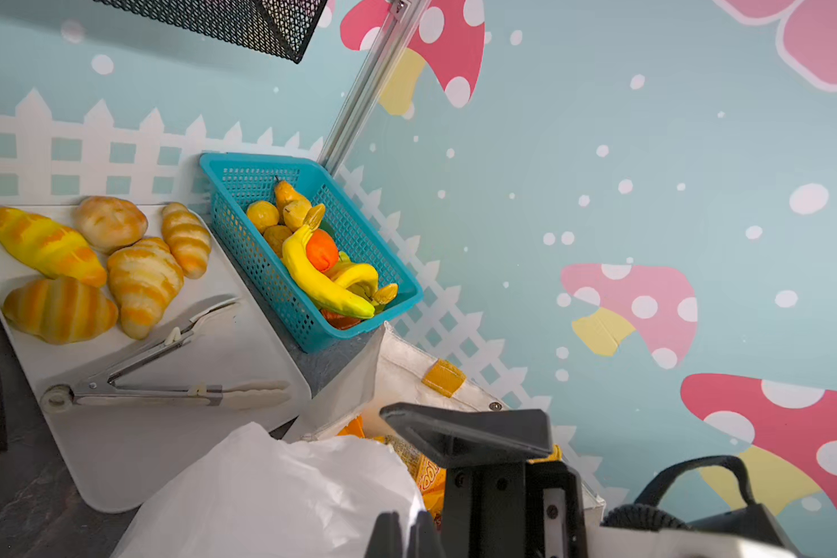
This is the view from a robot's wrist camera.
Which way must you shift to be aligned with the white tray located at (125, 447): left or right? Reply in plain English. Left!
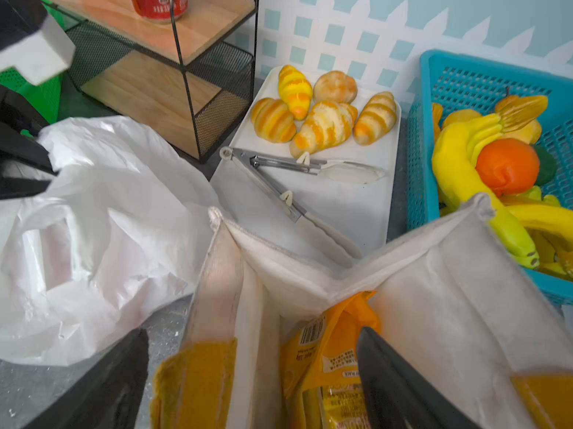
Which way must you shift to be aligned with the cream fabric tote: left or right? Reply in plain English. Right!
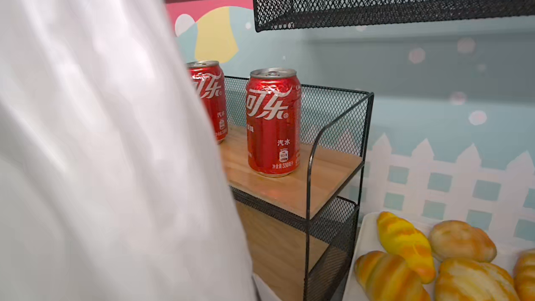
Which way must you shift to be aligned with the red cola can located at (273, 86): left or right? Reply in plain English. Right!
